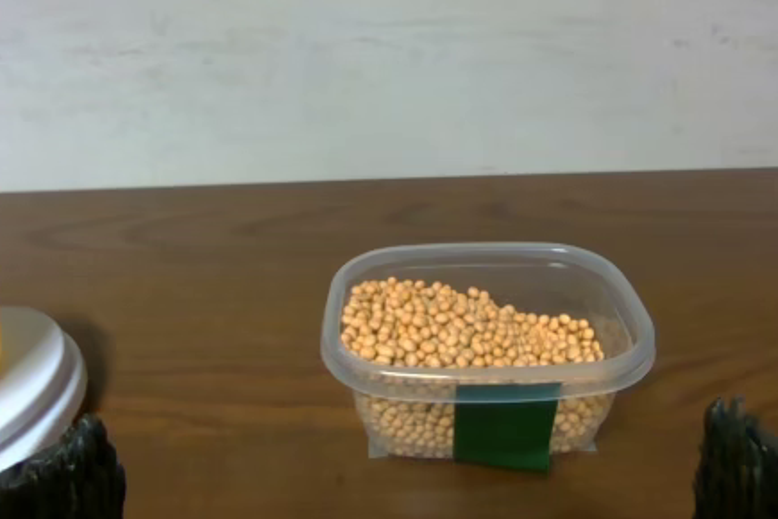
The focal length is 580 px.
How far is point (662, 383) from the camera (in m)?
0.341
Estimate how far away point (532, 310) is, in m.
0.328
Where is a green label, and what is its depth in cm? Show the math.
Location: (503, 425)
Edge pixels: (455, 427), (551, 427)
Apparent size = 551 - 455 = 96 px
Actual size ≈ 4.4 cm
Depth = focal length × actual size / apparent size = 580 × 4.4 / 96 = 26.6 cm
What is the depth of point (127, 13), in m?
0.515
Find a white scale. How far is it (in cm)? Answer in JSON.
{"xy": [15, 417], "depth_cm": 28.4}
